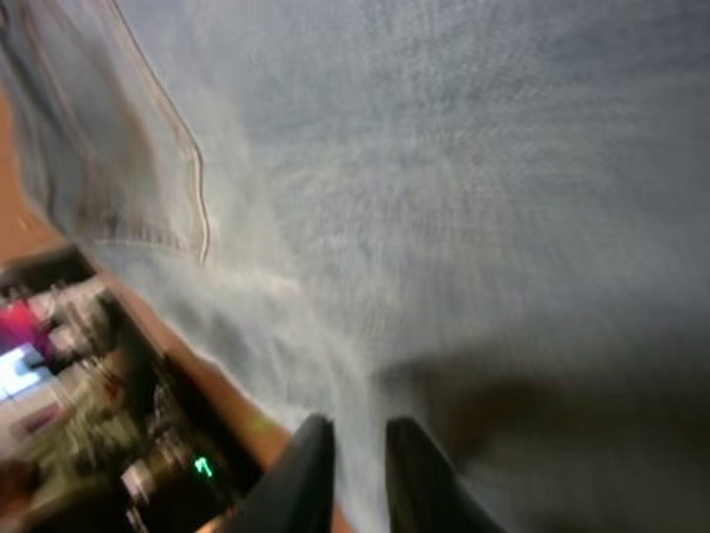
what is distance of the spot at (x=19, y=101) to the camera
approx. 306 millimetres
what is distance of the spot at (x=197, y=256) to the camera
approx. 221 millimetres
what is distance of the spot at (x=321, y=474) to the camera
approx. 72 millimetres
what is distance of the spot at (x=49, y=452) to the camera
approx. 1901 millimetres
